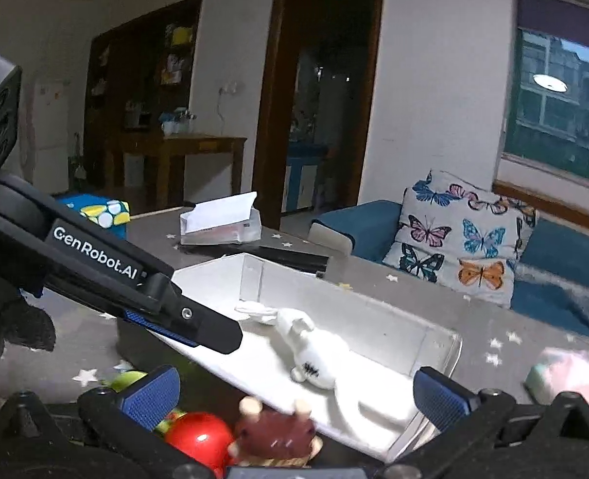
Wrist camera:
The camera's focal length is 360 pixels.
shallower of the rabbit at (x=310, y=348) and point (x=90, y=52)	The rabbit at (x=310, y=348).
how much farther point (x=87, y=315) is than the brown toy at (x=276, y=436)	23.2 centimetres.
depth gap point (x=453, y=256) vs point (x=219, y=431)	129.3 centimetres.
the red ball at (x=198, y=436) depth	20.6 centimetres.
proximity winner point (x=264, y=115) vs point (x=556, y=191)	Point (x=556, y=191).
point (x=529, y=113) camera range	204.0 centimetres.
distance point (x=219, y=431) to the brown toy at (x=276, y=436)	7.0 centimetres.
spatial distance the red ball at (x=198, y=436) to the rabbit at (x=310, y=348)	14.0 centimetres.
